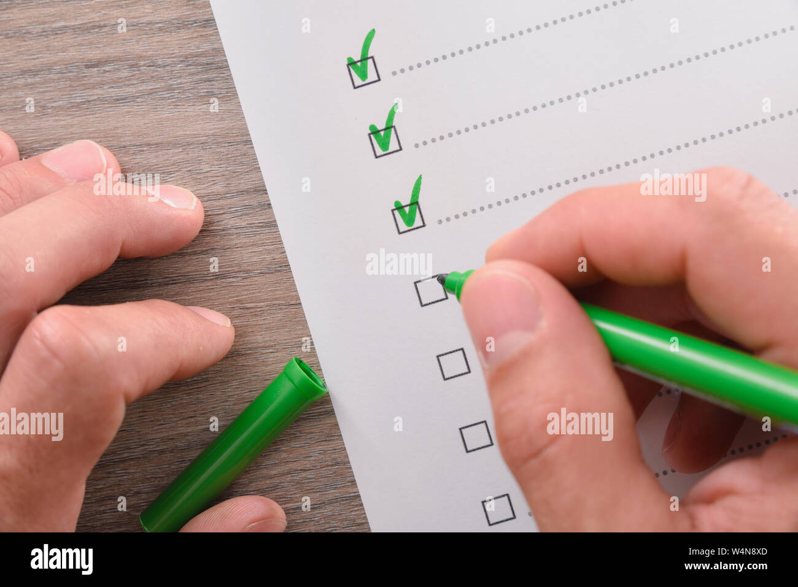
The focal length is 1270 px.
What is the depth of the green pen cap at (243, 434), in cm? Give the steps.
Opposite edges: (150, 532), (313, 370)
Actual span ≈ 5.2 cm
Span in the image = √((313 - 150)² + (532 - 370)²) = 230 px
Depth = focal length · actual span / span in the image = 1270 · 5.2 / 230 = 28.7 cm
